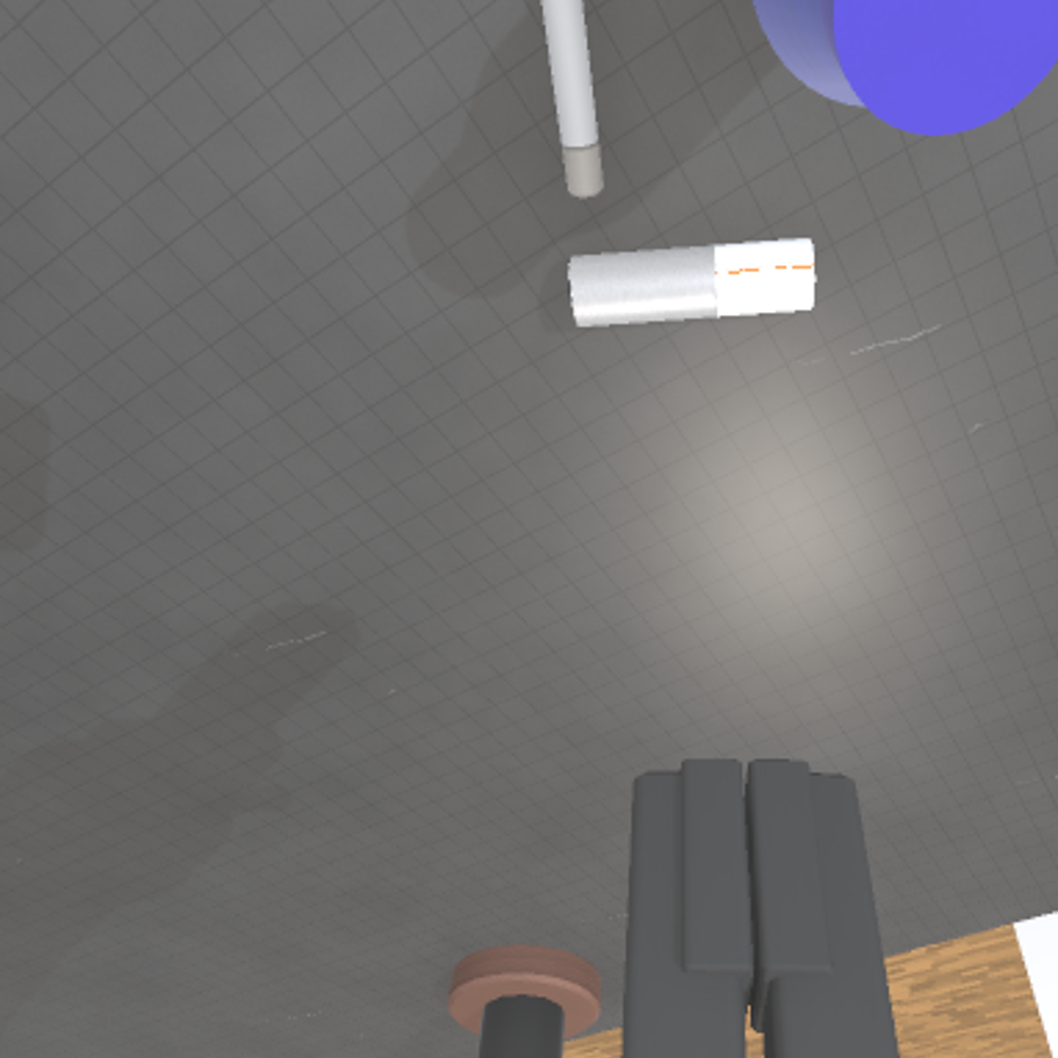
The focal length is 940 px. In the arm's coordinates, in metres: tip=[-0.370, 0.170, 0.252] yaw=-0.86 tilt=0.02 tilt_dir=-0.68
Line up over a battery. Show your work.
Battery: pixel (693, 283)
Going straight down, the gripper lands at: (697, 263)
Gap right in the picture ≈ 0.000 m
Gap up in the picture ≈ -0.004 m
Picture right, in the arm's axes = (cos(yaw), sin(yaw)) = (cos(-0.86), sin(-0.86)) = (0.652, -0.758)
Picture up, in the arm's axes = (-sin(yaw), cos(yaw)) = (0.758, 0.652)
Move = gap right × picture right + gap up × picture up = 0.000 × (0.652, -0.758) + (-0.004) × (0.758, 0.652) = (-0.003, -0.003) m
Target = tip + move = (-0.370, 0.170) + (-0.003, -0.003) = (-0.373, 0.167) m
Length of the move = √((-0.003)² + (-0.003)²) = 0.004 m
Lined up to begin with (within 0.02 m)? 0.004 < 0.02, so yes
